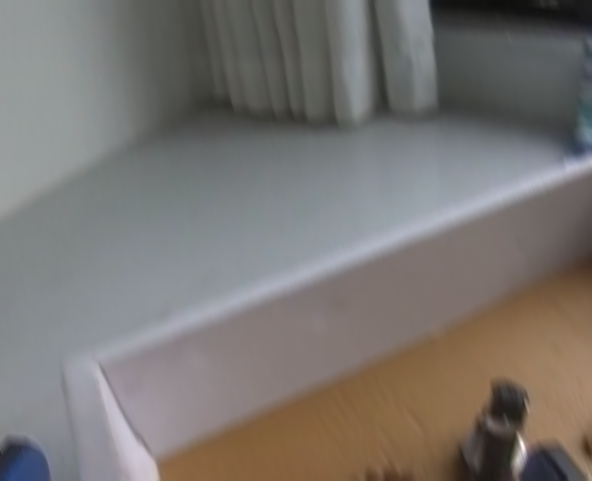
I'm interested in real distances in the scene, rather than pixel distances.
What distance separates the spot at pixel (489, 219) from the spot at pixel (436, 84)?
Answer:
17.9in
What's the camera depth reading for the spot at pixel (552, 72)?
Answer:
26.7in
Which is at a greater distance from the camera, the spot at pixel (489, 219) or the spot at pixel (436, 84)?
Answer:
The spot at pixel (436, 84)
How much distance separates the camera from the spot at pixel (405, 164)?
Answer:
26.0in
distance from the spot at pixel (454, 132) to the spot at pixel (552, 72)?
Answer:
6.3in
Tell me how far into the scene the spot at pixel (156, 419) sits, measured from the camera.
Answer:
12.9in
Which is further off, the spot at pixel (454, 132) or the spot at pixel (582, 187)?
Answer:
The spot at pixel (454, 132)
